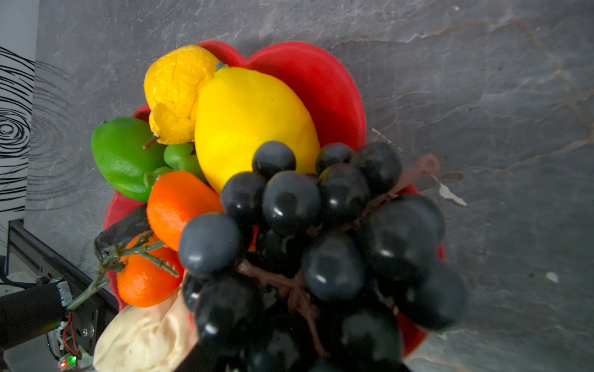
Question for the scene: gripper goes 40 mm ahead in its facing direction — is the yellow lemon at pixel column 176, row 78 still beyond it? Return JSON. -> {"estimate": true}
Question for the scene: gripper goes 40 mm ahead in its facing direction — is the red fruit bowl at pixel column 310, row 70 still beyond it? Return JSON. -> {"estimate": true}
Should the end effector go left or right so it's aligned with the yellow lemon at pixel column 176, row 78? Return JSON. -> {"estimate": "left"}
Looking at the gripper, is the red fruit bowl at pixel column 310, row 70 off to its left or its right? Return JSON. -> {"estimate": "right"}
